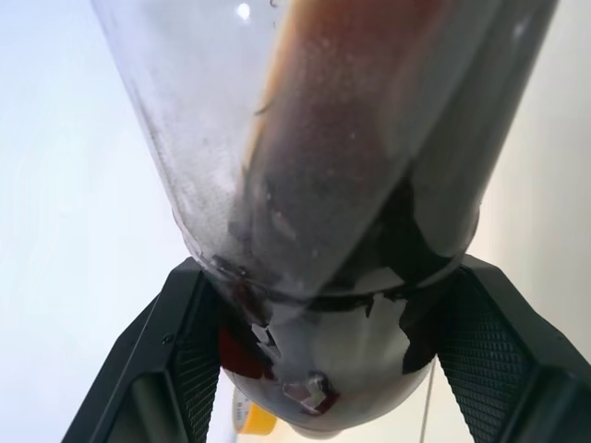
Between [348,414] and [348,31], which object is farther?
[348,414]

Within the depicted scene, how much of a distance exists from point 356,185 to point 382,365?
1.48 inches

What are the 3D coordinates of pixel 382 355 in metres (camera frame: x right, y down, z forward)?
(0.017, 0.026, 0.072)

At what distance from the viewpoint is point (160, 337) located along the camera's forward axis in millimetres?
63

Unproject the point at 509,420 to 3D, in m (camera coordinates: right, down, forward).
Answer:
(0.036, 0.034, 0.061)

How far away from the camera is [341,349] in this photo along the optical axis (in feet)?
0.225

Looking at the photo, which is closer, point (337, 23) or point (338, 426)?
point (337, 23)

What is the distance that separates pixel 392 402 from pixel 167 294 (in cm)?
5.6

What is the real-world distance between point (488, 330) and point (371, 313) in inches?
0.89

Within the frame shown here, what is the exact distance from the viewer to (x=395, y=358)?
74mm

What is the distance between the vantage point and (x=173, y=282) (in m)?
0.074

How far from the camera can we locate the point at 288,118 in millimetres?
61

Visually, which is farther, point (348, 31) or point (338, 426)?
point (338, 426)

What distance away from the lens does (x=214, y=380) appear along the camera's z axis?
0.255ft

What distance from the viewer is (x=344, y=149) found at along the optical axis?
0.204ft

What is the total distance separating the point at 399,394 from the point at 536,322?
3.5 cm

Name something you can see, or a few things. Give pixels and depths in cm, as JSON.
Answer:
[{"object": "drink", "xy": [342, 157], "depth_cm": 6.3}]

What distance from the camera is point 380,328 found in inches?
2.65
